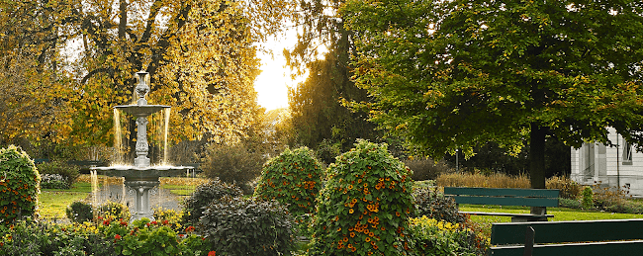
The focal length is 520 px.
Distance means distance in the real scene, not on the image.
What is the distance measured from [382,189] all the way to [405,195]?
261 mm

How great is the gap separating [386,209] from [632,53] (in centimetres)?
1006

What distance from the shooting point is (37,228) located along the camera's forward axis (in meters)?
6.33

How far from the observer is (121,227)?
19.8 feet

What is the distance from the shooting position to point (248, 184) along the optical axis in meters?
19.0

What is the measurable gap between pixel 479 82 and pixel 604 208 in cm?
794

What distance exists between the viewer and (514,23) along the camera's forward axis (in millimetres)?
12906

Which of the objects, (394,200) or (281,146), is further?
(281,146)

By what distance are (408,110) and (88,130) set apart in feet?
34.3

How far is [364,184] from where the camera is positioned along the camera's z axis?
18.0 ft

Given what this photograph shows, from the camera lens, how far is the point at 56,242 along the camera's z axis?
20.3ft

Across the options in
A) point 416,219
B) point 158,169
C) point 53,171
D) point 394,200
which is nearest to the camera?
point 394,200

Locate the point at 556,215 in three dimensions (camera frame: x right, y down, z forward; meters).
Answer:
(6.15, 2.30, 13.71)

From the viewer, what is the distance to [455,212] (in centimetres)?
810

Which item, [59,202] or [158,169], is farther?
[59,202]

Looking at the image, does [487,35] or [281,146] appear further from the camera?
[281,146]

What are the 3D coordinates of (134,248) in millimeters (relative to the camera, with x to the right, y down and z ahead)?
(-2065, 1329, 5773)

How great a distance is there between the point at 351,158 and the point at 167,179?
2263 cm

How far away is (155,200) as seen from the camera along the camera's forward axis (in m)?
16.0

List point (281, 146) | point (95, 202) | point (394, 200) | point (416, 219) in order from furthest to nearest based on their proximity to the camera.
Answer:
point (281, 146)
point (95, 202)
point (416, 219)
point (394, 200)

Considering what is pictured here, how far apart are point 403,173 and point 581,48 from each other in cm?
881

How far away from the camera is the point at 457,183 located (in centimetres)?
2062

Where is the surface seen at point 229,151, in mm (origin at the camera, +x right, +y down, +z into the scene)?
(-3378, 867, 19141)
